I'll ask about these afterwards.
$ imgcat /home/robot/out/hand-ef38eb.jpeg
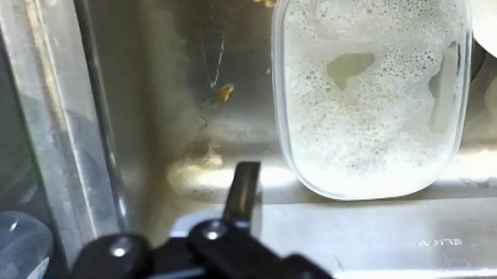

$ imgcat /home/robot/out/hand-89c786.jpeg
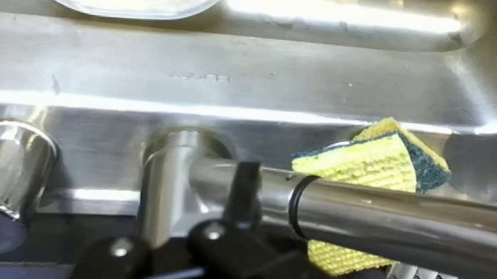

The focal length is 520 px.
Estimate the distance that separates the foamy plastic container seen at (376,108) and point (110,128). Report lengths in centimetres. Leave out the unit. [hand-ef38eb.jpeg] 20.2
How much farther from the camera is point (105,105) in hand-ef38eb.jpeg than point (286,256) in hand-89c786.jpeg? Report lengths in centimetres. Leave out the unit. 23.5
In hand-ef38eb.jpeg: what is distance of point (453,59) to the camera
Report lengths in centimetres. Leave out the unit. 38.9
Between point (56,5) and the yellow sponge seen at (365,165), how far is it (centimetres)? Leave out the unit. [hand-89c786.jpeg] 24.5
